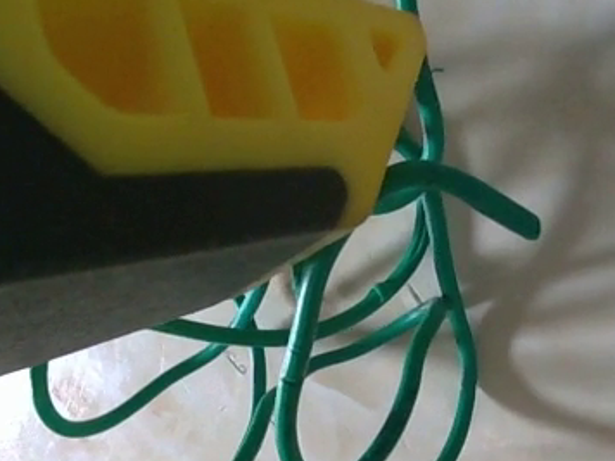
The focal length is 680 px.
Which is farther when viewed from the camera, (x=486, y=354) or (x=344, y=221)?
(x=486, y=354)

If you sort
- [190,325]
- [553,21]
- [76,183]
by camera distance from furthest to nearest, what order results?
1. [190,325]
2. [553,21]
3. [76,183]

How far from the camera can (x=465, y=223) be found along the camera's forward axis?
0.381 ft

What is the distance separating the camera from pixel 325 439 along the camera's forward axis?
0.134 meters

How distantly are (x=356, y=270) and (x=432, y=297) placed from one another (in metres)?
0.015

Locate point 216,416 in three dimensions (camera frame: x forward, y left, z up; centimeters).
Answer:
(14.5, 2.0, -4.1)

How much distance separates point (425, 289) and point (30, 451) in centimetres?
11.8

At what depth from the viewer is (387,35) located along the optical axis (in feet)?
0.254

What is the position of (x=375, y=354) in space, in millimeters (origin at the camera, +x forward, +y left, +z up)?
(126, -13, -23)

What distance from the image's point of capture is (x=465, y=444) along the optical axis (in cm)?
12.2

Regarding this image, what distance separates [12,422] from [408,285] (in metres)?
0.116

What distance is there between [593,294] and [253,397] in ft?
0.224

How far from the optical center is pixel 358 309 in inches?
4.86

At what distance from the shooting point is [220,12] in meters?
0.058

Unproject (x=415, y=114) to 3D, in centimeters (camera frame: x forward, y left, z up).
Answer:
(11.7, -1.8, 1.9)

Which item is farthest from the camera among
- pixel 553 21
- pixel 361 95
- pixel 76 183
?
pixel 553 21

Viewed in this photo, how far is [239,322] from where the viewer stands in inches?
5.22

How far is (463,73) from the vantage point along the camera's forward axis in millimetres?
113

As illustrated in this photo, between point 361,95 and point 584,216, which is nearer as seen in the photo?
point 361,95

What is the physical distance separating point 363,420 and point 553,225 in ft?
0.167

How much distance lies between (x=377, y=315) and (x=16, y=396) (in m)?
0.104

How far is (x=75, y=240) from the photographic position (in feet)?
0.135
